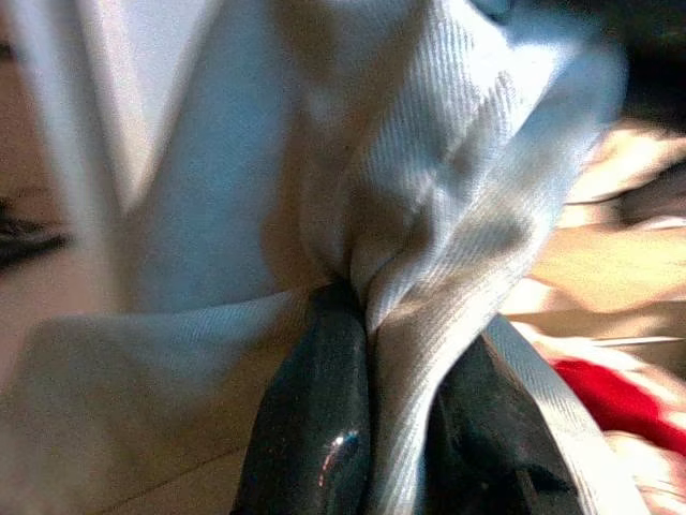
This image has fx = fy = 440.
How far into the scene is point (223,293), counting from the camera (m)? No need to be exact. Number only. 0.11
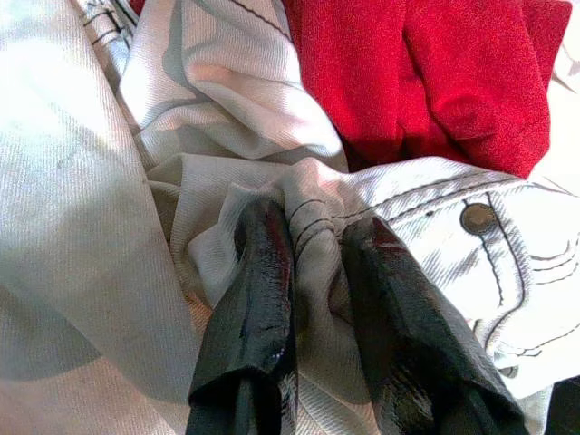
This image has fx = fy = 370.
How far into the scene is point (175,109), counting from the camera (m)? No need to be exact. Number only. 0.12
